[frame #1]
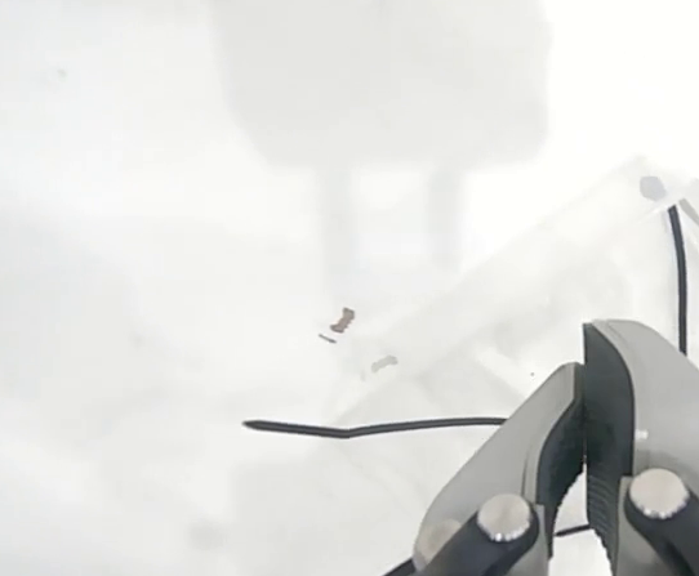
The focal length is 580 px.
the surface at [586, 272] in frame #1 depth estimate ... 145 mm
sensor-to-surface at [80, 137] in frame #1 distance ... 167 mm
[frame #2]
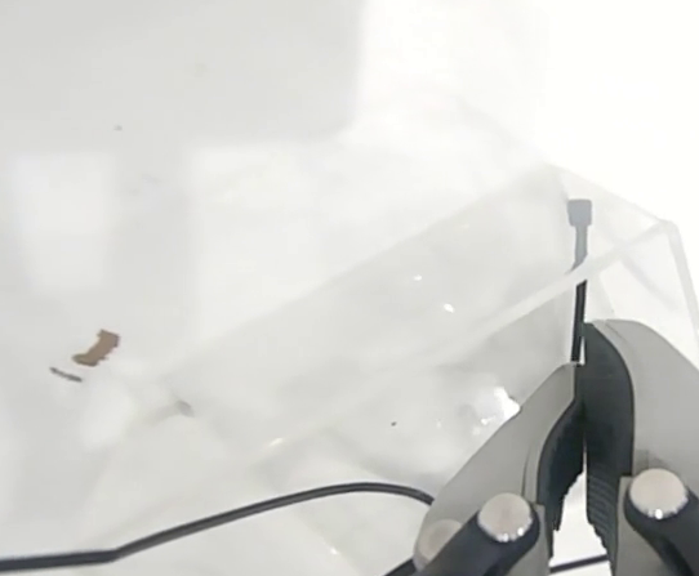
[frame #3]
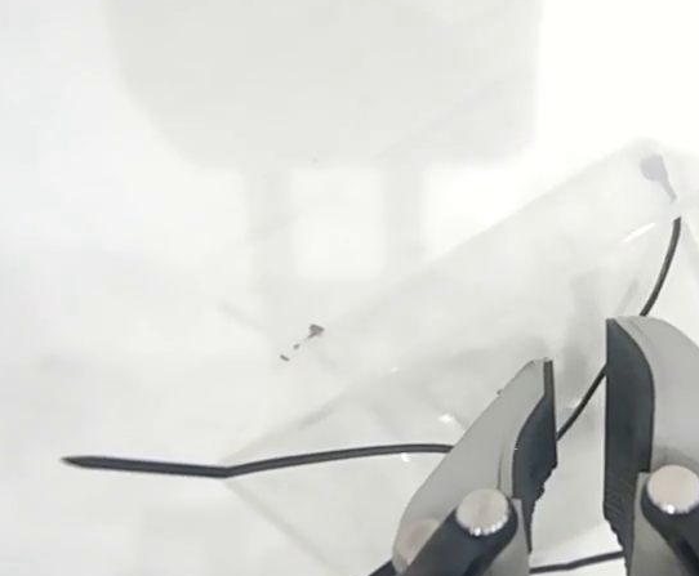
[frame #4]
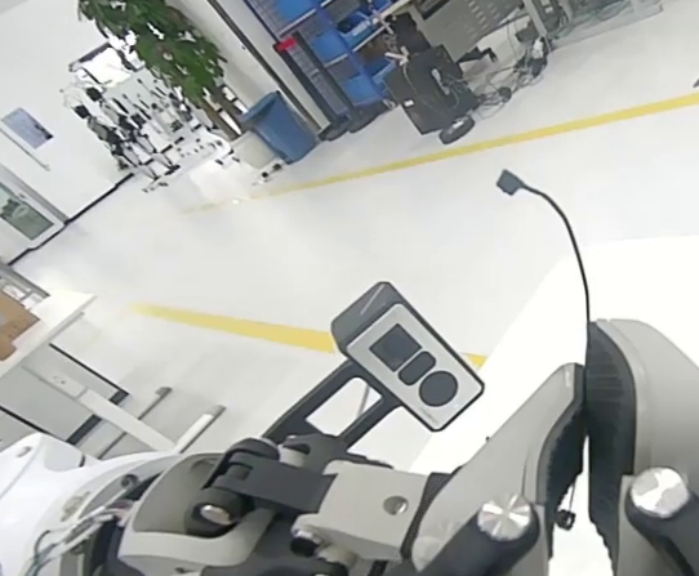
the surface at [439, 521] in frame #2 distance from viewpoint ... 82 mm
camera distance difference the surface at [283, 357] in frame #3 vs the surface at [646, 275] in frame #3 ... 25 mm
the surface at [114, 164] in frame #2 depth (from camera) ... 115 mm
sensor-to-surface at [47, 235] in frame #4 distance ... 7072 mm
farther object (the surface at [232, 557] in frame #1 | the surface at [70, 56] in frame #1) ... the surface at [232, 557] in frame #1
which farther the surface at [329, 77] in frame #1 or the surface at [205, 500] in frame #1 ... the surface at [205, 500] in frame #1
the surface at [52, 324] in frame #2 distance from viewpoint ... 124 mm
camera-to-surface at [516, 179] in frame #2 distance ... 116 mm
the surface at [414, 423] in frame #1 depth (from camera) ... 172 mm
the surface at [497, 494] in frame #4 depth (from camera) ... 89 mm
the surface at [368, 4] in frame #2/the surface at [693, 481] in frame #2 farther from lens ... the surface at [368, 4] in frame #2
